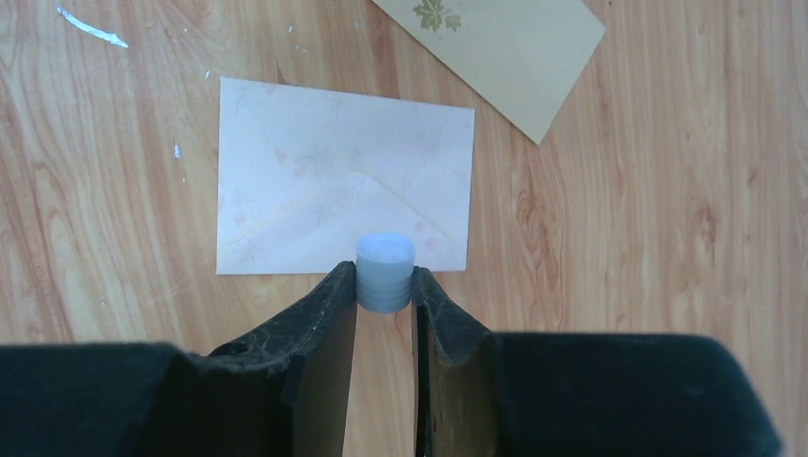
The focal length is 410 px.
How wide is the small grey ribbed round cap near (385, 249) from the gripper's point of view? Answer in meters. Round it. About 0.02 m
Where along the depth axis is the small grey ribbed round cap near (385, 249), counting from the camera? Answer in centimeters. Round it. About 13 cm
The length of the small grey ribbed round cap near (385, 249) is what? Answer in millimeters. About 26 mm
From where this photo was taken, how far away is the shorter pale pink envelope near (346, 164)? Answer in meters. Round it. About 0.26 m
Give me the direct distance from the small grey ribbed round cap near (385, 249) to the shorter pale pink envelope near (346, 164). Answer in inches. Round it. About 5 in
